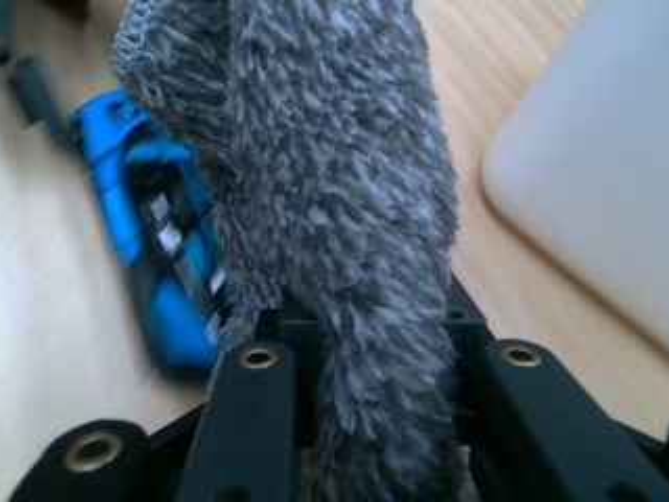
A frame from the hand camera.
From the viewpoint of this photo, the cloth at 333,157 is 76 millimeters away.
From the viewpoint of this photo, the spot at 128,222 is 161 millimeters away.
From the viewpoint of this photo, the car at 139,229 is 160 millimeters away.
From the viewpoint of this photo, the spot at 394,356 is 71 millimeters away.
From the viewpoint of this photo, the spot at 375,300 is 72 millimeters away.
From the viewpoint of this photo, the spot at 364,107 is 77 millimeters away.
